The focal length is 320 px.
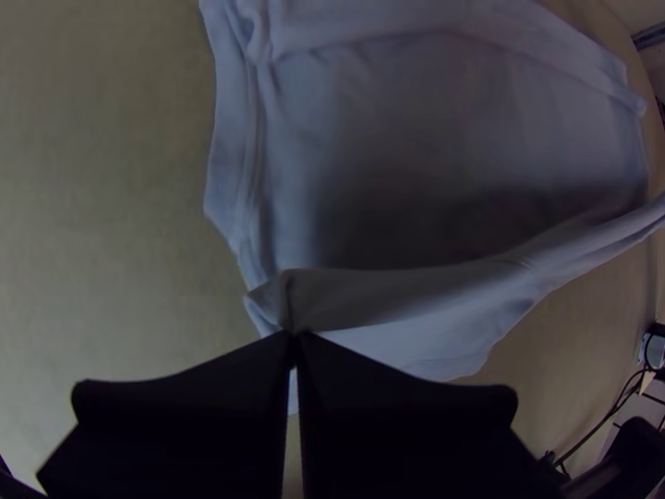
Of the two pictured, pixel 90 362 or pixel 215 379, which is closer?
pixel 215 379

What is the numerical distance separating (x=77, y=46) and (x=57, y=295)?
0.616 ft

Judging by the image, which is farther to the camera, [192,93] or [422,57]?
[422,57]

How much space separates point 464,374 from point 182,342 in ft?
0.674

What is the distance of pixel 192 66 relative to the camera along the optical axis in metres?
0.169

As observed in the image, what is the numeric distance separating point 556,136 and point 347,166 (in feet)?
0.675

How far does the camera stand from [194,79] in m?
0.169

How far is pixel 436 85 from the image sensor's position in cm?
19.9

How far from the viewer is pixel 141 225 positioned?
16.5cm

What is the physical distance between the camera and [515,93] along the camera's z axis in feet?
0.705

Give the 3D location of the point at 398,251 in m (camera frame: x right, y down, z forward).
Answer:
(0.042, 0.001, 0.199)

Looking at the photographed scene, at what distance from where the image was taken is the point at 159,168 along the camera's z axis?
16.7 cm

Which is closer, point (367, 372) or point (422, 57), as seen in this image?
point (367, 372)

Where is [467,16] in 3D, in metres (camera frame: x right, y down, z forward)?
(0.121, -0.195, 0.197)

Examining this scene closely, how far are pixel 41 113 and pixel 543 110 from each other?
40.7cm

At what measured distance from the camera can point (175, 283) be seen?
17.1cm

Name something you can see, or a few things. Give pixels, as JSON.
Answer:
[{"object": "shirt", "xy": [424, 297]}]

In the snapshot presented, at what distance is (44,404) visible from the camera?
0.474 feet
